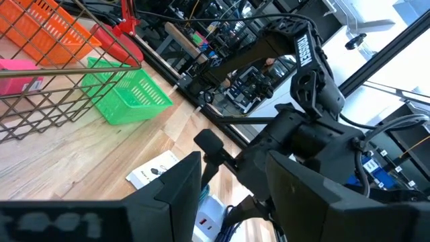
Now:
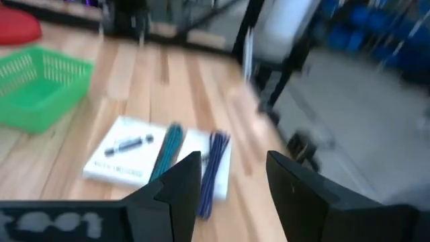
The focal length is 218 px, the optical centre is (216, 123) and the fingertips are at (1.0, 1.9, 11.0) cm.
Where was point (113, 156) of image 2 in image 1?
[156, 175]
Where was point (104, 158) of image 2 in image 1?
[150, 173]
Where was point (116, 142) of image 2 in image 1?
[162, 166]
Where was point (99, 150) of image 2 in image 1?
[147, 164]
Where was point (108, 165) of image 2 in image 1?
[150, 180]
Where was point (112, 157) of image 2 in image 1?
[155, 175]
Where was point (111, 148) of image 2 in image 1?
[157, 170]
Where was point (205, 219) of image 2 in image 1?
out of view
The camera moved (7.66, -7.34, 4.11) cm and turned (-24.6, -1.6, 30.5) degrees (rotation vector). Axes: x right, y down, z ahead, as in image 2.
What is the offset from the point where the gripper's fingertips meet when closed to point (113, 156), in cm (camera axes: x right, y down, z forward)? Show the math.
In image 1: (156, 175)
Lens distortion: small
Corrected for the turn = (156, 175) rotated by (24.6, 1.6, -30.5) degrees = (173, 105)
Parallax in x = 173 - 113 = 60 px
Pixels from centre = 173 - 216 = -43 px
Depth = (focal length * move right - pixels from centre * move ahead) / parallax = (218 * 7.66 - (-43) * 4.11) / 60 = (1669.88 - (-176.73)) / 60 = 1846.61 / 60 = 30.8 cm
Right of the camera = (x - centre x) * depth / focal length = (113 - 216) * 30.8 / 218 = -14.6 cm
Down from the camera = (y - centre y) * depth / focal length = (156 - 123) * 30.8 / 218 = 4.7 cm
Offset = (right, down, depth) - fingertips = (-14.6, 4.7, 30.8) - (1.0, 1.9, 11.0) = (-15.6, 2.8, 19.8) cm
Is that point where the fingertips would close? no
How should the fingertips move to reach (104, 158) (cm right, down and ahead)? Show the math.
In image 1: (150, 173)
Lens distortion: small
Corrected for the turn = (150, 173) rotated by (24.6, 1.6, -30.5) degrees = (168, 106)
Parallax in x = 168 - 104 = 64 px
Pixels from centre = 168 - 216 = -48 px
Depth = (focal length * move right - pixels from centre * move ahead) / parallax = (218 * 7.66 - (-48) * 4.11) / 64 = (1669.88 - (-197.28)) / 64 = 1867.16 / 64 = 29.2 cm
Right of the camera = (x - centre x) * depth / focal length = (104 - 216) * 29.2 / 218 = -15.0 cm
Down from the camera = (y - centre y) * depth / focal length = (158 - 123) * 29.2 / 218 = 4.7 cm
Offset = (right, down, depth) - fingertips = (-15.0, 4.7, 29.2) - (1.0, 1.9, 11.0) = (-16.0, 2.8, 18.2) cm
Is that point where the fingertips would close? no
